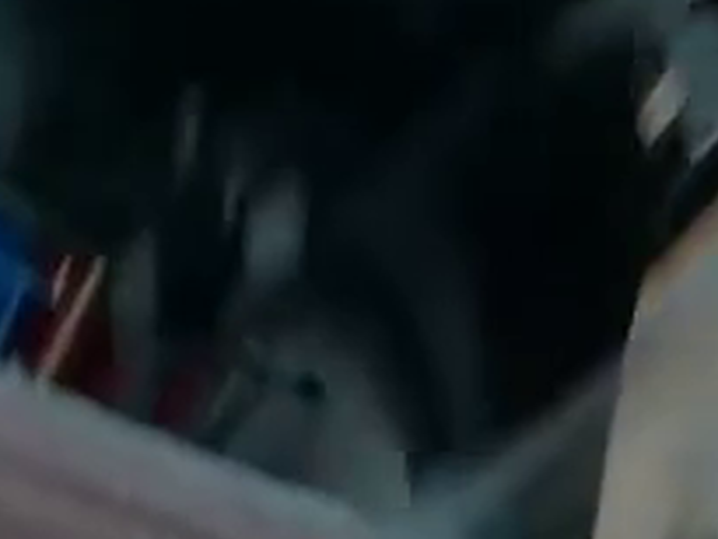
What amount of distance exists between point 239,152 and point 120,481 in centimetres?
131.2

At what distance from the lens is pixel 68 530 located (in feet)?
4.434

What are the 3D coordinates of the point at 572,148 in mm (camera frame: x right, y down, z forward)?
(33, -18, 178)

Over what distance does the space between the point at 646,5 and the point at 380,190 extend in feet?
0.150

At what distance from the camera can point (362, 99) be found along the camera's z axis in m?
0.184

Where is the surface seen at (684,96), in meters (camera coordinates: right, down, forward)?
(0.187, -0.098, 0.669)

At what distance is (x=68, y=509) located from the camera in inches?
54.16

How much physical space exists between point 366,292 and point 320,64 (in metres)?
0.037

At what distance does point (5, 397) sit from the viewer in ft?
4.826

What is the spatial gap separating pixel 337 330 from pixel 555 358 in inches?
1.56

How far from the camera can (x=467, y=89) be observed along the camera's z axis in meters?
0.173

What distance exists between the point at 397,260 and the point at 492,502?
41mm

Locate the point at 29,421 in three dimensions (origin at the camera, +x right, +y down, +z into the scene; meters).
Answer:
(-0.427, 0.198, 1.458)

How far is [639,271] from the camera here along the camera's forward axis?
0.187 meters

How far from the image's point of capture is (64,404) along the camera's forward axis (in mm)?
1512

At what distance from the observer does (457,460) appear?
0.600 feet

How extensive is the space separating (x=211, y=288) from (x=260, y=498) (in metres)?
1.367

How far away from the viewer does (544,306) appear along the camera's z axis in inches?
7.01
